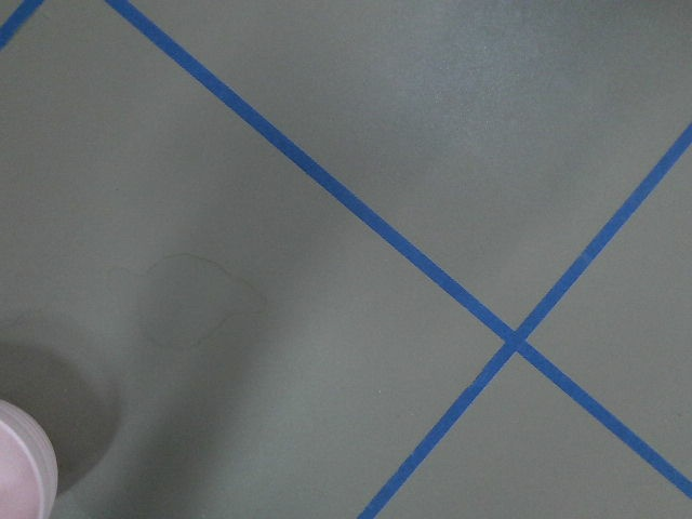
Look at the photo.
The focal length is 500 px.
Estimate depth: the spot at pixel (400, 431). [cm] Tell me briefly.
Along the camera's viewing axis, the spot at pixel (400, 431) is 36cm out.
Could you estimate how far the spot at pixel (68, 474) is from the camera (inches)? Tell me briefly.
The distance from the camera to the spot at pixel (68, 474) is 14in.
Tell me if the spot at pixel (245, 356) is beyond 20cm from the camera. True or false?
True.
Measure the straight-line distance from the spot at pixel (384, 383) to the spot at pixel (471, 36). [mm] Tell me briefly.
The distance from the spot at pixel (384, 383) to the spot at pixel (471, 36) is 253mm.
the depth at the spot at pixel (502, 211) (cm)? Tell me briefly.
The camera sees the spot at pixel (502, 211) at a depth of 36cm.
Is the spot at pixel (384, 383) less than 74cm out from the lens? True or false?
True.
